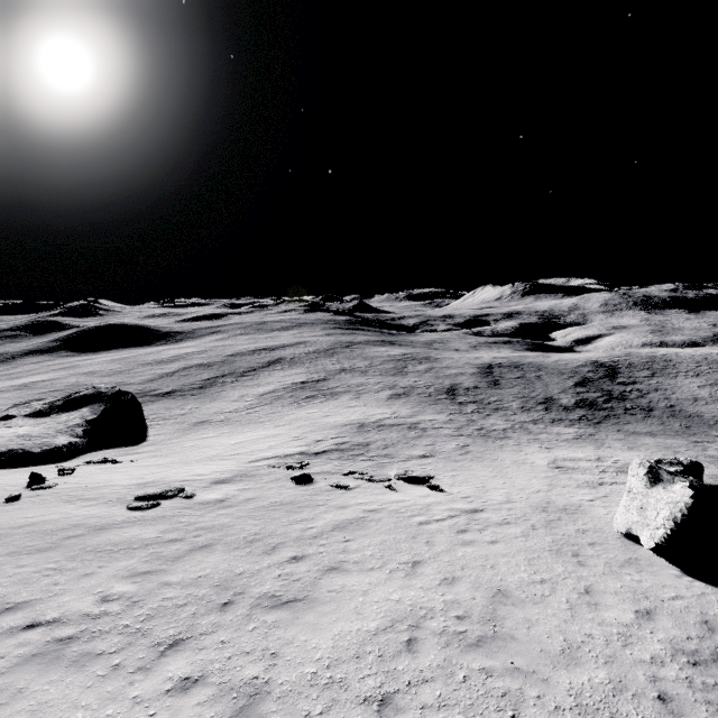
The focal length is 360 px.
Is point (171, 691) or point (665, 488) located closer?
point (171, 691)

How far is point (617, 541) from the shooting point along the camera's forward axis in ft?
36.6

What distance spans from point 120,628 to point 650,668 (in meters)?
10.1

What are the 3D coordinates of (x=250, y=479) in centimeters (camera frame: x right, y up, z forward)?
(-556, -619, 1842)

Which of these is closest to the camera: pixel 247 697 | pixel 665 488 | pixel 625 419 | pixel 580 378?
pixel 247 697

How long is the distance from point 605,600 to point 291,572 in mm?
7495

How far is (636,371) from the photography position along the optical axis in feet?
185

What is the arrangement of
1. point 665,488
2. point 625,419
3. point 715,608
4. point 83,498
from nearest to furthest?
point 715,608 < point 665,488 < point 83,498 < point 625,419

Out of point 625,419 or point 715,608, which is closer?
point 715,608

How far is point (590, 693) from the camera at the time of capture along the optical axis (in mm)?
5926

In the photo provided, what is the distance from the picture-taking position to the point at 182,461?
78.2 feet

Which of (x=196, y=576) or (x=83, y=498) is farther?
(x=83, y=498)

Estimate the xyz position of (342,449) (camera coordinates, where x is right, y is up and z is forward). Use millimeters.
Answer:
(-1166, -6474, 25734)

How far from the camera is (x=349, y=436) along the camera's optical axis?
28.8 metres

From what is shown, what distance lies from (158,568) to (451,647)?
755 centimetres

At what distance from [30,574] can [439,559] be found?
10.6m

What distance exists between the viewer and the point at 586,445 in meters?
29.3

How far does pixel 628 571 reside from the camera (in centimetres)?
945

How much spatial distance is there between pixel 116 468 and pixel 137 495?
29.9 ft

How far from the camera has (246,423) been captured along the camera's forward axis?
129 feet

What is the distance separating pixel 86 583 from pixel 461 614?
8917 millimetres

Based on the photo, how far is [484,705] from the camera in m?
5.71

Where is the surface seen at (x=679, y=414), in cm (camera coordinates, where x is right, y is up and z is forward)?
(3549, -615, 3978)
